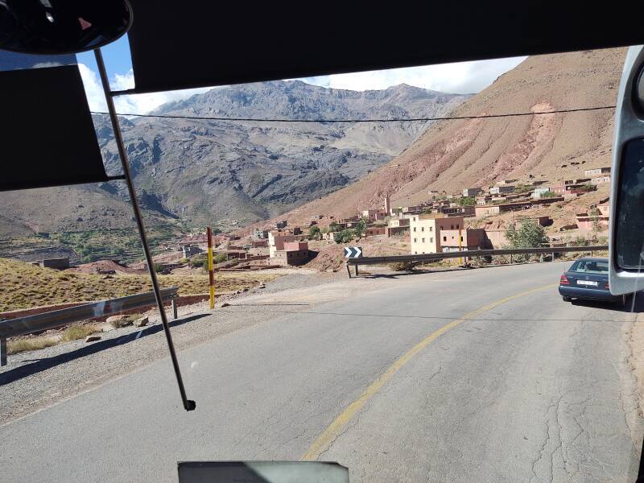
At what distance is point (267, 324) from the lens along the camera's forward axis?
32.7 feet

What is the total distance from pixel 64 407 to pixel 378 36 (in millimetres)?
5302

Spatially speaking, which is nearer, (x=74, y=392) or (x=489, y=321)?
(x=74, y=392)

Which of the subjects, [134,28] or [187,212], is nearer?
[134,28]

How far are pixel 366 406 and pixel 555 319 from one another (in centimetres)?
630

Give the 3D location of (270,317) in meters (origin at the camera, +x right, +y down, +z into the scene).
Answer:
(-1.13, 1.66, 10.80)

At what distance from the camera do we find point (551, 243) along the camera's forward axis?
4409 centimetres

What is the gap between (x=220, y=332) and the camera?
30.9 ft

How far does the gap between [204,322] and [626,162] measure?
8.84m

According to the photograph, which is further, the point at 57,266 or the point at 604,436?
the point at 57,266

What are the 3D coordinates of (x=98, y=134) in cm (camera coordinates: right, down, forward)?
(-128, -62, 285)

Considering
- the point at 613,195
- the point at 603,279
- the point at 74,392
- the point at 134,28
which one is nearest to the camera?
the point at 134,28

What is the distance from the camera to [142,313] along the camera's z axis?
14594mm

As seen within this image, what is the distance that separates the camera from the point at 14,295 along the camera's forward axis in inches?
739

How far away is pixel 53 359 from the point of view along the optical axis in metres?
8.09

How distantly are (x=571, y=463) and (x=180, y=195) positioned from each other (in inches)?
3157

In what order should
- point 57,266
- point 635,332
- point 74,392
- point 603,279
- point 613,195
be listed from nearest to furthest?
point 613,195 < point 74,392 < point 635,332 < point 603,279 < point 57,266

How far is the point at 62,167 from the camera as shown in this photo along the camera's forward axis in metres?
2.86

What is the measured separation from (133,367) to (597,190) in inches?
2836

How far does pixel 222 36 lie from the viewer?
8.16 feet

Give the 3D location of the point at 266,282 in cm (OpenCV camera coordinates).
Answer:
(-216, 160, 1919)

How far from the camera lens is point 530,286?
15.4 metres

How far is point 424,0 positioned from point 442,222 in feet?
168
